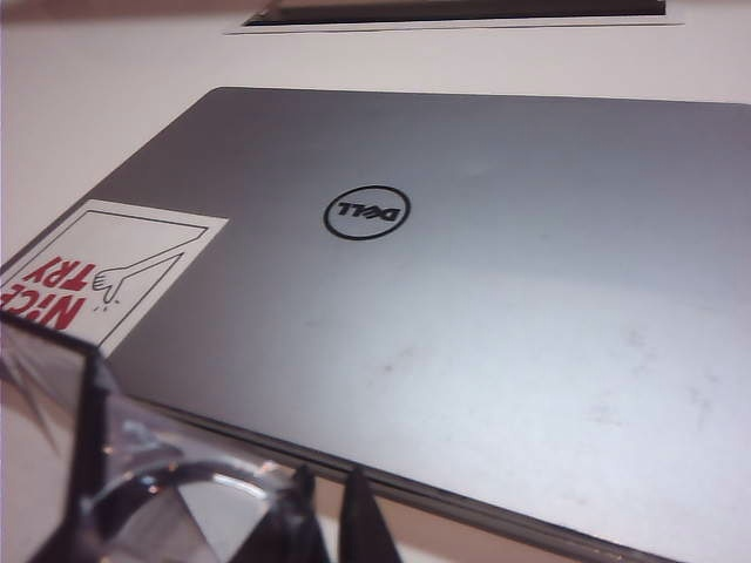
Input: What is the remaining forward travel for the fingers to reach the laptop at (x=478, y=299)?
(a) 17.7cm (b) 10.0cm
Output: (b) 10.0cm
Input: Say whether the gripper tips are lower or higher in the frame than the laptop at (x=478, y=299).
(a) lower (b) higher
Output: (a) lower
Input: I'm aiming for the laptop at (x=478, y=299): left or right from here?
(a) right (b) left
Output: (a) right
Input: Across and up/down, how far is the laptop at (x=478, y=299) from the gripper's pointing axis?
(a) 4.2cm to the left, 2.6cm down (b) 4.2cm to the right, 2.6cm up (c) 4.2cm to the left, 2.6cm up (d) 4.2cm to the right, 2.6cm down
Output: (d) 4.2cm to the right, 2.6cm down
